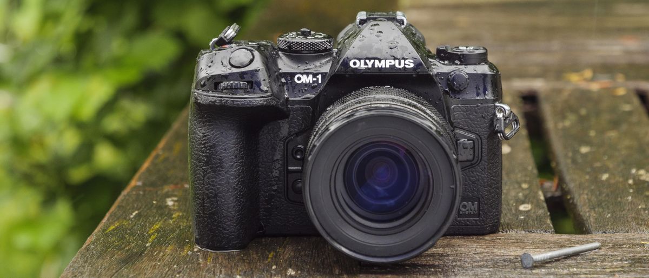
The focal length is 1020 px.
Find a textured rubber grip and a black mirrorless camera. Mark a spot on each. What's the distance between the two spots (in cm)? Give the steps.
Textured rubber grip: pixel (224, 177), depth ≈ 41.6 cm
Black mirrorless camera: pixel (347, 139), depth ≈ 38.8 cm
Gap across the image ≈ 5.2 cm
Depth gap = 41.6 − 38.8 = 2.8 cm
Distance = √(gap across the image² + depth gap²) = √(5.2² + 2.8²) = 5.9 cm
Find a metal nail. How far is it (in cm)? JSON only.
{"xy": [556, 254], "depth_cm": 40.7}
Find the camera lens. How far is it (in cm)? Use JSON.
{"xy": [382, 175], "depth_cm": 40.9}
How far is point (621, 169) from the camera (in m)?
0.51
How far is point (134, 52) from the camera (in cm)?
60.1
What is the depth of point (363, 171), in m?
0.41
